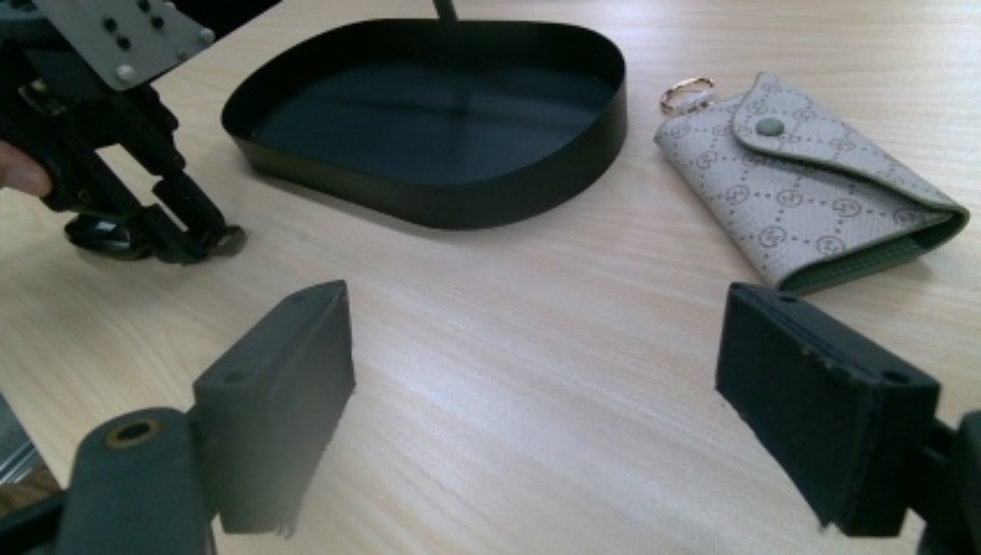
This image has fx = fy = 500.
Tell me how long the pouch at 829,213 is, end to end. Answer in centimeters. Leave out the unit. 10.4
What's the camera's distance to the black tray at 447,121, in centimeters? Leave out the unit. 32.0
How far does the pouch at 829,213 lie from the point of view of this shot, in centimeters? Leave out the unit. 17.9
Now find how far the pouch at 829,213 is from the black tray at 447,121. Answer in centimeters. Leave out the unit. 21.9
